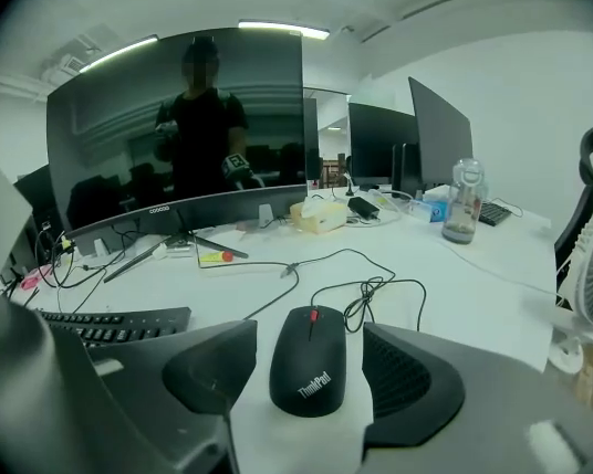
The depth at the spot at <440, 311> is 14.6 centimetres.
From the viewpoint of this photo, the black corded computer mouse at <309, 358> is 10.3 centimetres away.
The distance separating the spot at <355, 375> and the black corded computer mouse at <309, 358> is roughly 4.8 centimetres.
The spot at <284, 288> has a depth from the camera of 22.3 centimetres.
The spot at <269, 125> and the spot at <284, 288> are 30.3 centimetres apart.
Taking depth into account, the spot at <440, 311> and the spot at <450, 267> are 12.1 centimetres apart.
